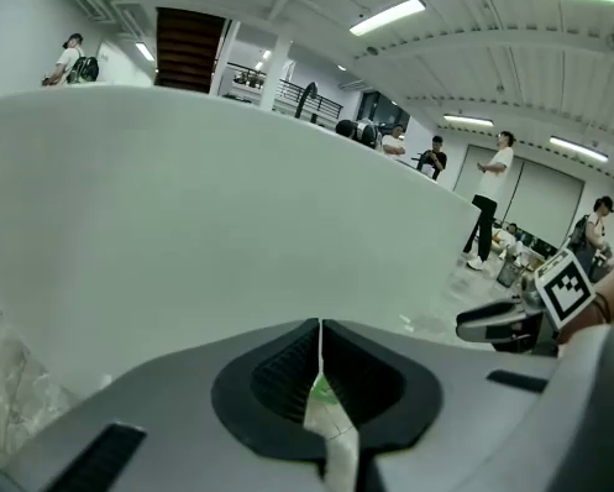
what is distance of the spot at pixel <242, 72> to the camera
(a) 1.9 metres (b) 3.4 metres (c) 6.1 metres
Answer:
(c)
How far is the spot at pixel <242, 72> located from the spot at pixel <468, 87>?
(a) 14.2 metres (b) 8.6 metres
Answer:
(b)
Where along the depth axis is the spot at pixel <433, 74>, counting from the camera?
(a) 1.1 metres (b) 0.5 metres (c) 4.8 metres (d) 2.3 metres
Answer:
(d)
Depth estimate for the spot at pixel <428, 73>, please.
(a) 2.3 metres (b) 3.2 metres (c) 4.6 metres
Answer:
(a)
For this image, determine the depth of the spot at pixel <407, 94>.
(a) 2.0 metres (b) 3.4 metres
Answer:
(b)
